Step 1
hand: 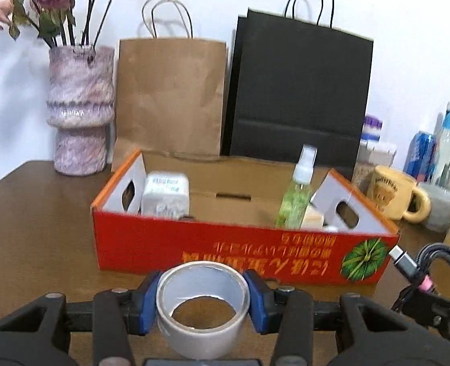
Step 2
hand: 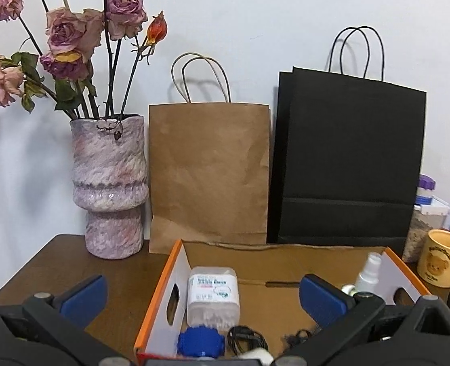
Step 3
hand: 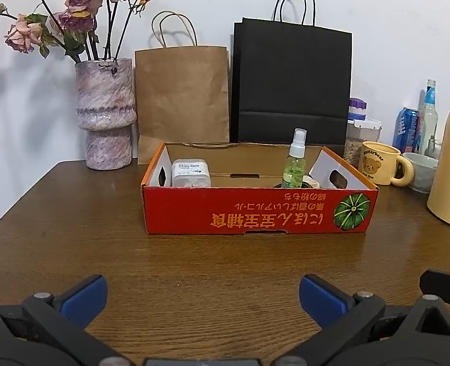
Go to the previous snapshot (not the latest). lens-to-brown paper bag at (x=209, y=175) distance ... 497 mm.
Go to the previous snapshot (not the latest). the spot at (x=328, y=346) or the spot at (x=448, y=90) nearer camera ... The spot at (x=328, y=346).
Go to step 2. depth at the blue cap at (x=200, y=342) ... 291 mm.
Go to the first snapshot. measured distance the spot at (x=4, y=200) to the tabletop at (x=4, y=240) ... 127 mm.
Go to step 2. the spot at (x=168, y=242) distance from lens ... 518 mm.
